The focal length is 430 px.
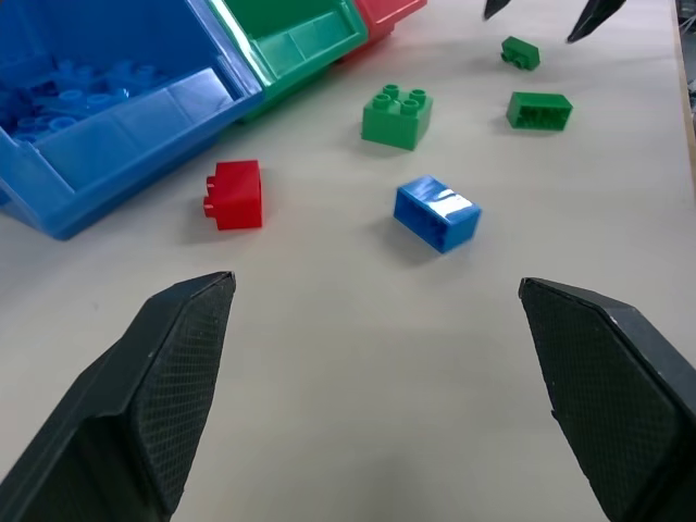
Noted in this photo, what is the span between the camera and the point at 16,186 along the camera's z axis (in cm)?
14.2

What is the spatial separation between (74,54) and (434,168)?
9.12 inches

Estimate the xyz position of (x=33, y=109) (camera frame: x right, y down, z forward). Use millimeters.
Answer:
(-182, -89, 245)

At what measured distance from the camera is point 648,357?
2.52 inches

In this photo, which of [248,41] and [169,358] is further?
[248,41]

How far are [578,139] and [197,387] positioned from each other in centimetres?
26.4

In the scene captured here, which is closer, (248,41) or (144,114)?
(144,114)

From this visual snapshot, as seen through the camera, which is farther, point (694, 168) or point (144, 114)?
point (694, 168)

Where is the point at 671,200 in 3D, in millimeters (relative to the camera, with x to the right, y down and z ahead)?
(163, -32, 213)

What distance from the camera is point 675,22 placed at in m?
0.438

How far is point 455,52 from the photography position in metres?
0.365

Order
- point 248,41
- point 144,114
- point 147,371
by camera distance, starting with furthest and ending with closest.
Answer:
point 248,41 > point 144,114 > point 147,371

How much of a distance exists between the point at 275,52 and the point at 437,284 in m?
0.163

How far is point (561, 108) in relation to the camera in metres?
0.255

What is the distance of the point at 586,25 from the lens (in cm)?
33.6

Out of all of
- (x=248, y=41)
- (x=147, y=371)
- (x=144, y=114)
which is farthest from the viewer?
(x=248, y=41)

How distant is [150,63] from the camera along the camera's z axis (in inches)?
9.34

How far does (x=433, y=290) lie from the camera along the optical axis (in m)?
0.169

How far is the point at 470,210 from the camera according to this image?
181mm

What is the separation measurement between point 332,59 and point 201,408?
0.839 ft

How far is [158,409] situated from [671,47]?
19.84 inches

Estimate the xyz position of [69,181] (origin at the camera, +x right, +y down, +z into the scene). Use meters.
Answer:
(-0.102, -0.030, 0.155)

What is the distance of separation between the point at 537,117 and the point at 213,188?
0.651 feet
